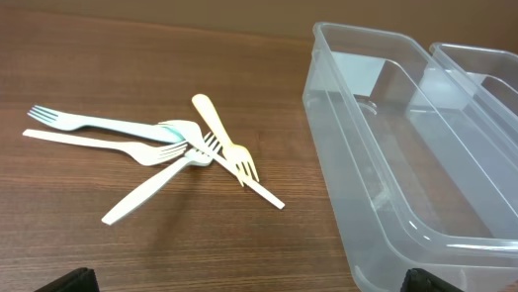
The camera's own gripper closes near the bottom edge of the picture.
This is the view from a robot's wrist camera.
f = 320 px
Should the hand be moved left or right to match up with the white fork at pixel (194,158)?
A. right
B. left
B. left
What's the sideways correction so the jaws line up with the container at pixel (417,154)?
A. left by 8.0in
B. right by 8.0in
B. right by 8.0in
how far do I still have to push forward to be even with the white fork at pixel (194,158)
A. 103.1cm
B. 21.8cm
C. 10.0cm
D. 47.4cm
B. 21.8cm
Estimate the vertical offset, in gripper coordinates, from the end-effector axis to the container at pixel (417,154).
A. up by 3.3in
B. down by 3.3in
B. down by 3.3in
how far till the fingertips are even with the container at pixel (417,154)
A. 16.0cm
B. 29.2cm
B. 29.2cm
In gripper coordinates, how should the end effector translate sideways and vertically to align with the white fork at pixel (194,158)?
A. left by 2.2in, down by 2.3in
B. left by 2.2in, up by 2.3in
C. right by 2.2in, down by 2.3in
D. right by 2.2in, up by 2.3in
A. left by 2.2in, down by 2.3in
